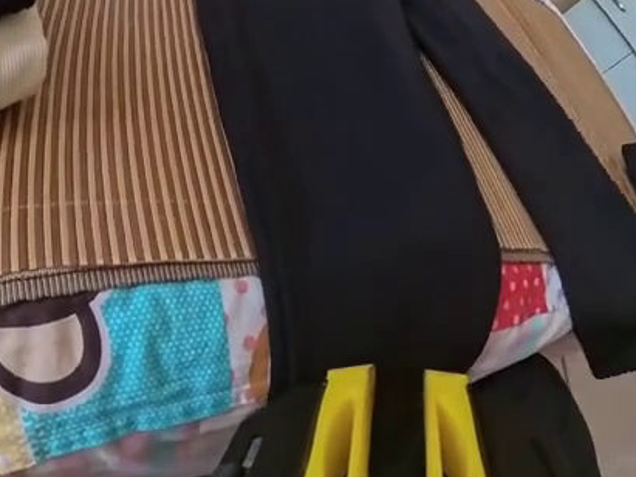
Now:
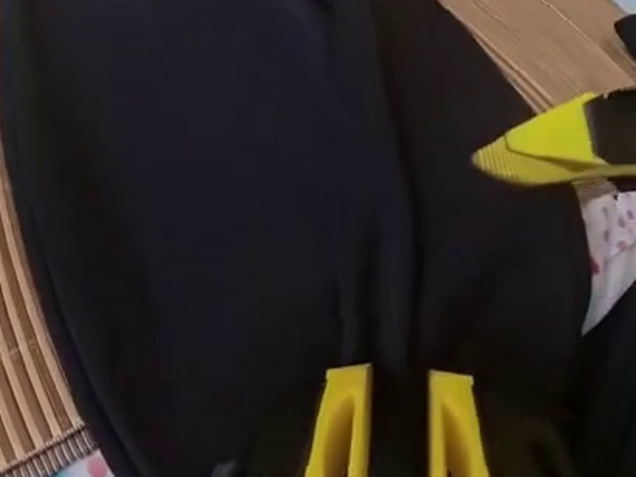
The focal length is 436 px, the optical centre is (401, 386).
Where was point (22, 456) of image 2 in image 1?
[197, 257]
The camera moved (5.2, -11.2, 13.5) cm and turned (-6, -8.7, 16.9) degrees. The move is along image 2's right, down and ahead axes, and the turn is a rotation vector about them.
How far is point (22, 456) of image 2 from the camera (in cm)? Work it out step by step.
Same point in image 1: (197, 257)
Lens distortion: too large to triangulate
Estimated depth: about 15.5 cm
